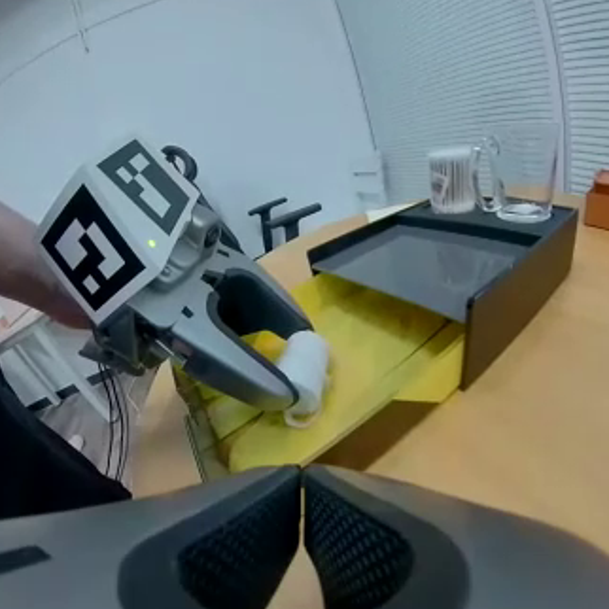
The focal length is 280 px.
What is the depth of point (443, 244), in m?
0.282
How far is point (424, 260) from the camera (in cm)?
26.4
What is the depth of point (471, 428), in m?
0.175
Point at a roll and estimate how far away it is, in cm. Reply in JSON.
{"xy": [303, 360], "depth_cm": 21.4}
